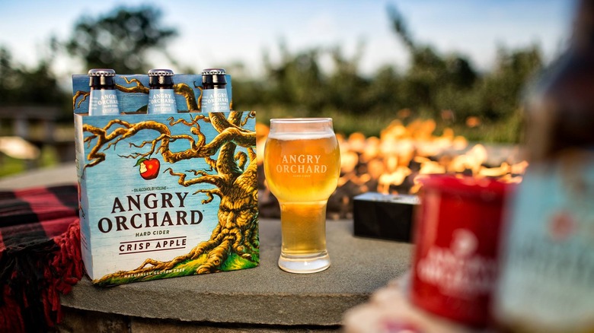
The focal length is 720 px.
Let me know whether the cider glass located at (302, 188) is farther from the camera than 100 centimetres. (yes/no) No.
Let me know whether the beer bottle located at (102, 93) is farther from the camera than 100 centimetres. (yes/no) No.
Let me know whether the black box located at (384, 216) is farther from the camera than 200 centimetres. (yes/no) No.
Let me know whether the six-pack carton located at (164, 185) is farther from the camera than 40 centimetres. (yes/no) Yes.
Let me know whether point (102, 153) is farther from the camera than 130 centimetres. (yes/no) No.
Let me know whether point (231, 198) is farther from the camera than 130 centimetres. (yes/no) No.
